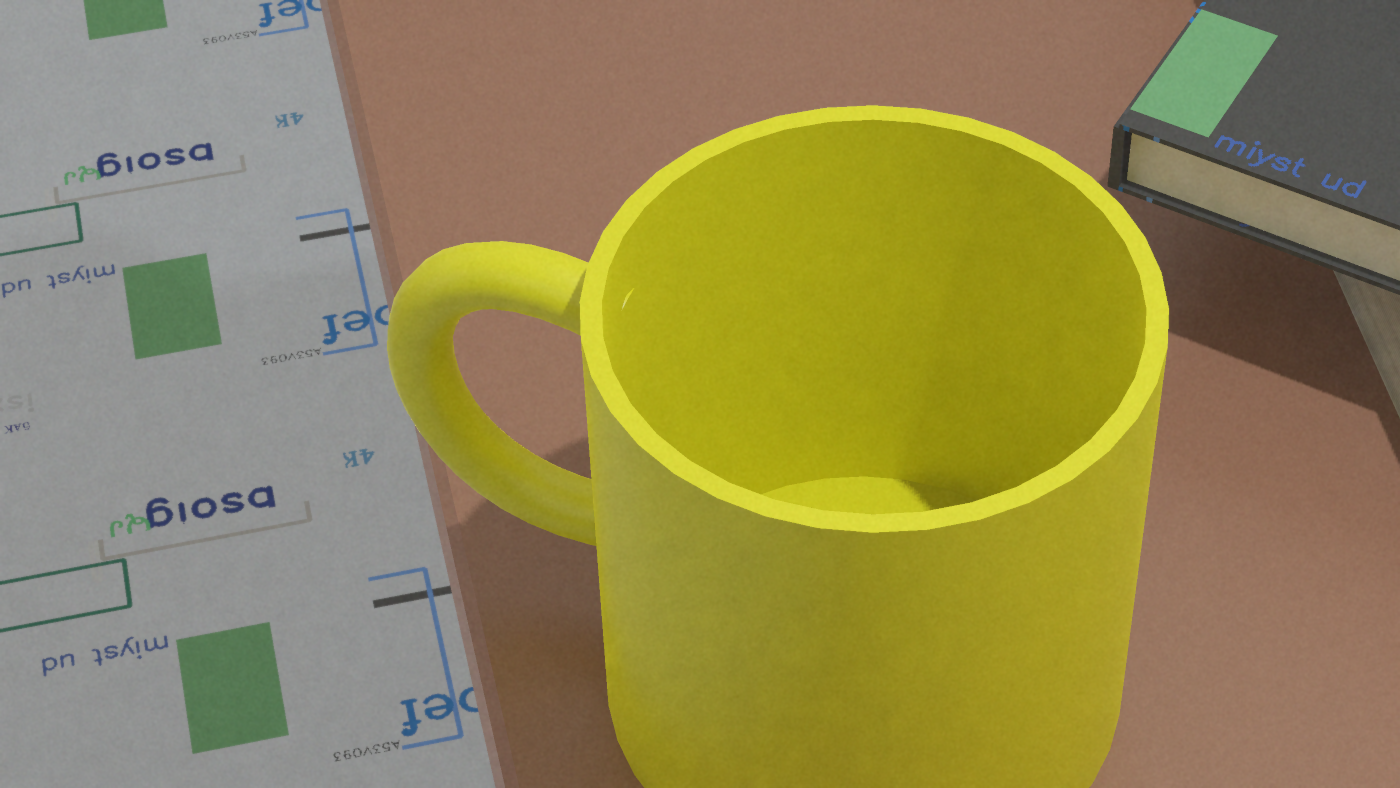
Point (x=42, y=114) vs the mug at (x=839, y=388): is the first one farther from the camera? Return a boolean. -> True
In this picture, how far from the camera is point (x=1108, y=599)? A rough figure will do. -> 429 mm.
Point (x=381, y=545) and point (x=878, y=389): which of them is farther from the lens? -> Point (x=381, y=545).
Along the viewing direction, how far away is point (x=999, y=140)? A rough figure will do. -> 439 mm.
Depth to point (x=822, y=494), please. A rough figure will do. -> 499 mm.
Distance of point (x=780, y=306) from the lens? A rough figure will do. -> 469 mm.
